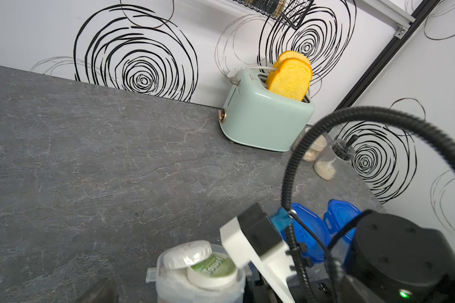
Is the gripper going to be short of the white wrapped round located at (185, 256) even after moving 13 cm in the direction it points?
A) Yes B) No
B)
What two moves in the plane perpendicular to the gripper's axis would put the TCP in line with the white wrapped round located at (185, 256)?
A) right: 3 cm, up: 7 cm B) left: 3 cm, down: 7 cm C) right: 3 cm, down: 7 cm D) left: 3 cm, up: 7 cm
B)
